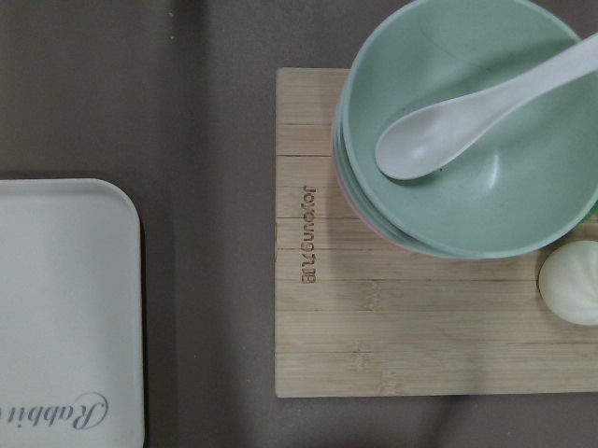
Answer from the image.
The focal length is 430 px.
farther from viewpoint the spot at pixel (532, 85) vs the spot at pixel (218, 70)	the spot at pixel (218, 70)
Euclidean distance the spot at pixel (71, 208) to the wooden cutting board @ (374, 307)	23.3 centimetres
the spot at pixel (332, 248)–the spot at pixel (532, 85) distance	15.9 centimetres
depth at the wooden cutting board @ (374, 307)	31.4 centimetres
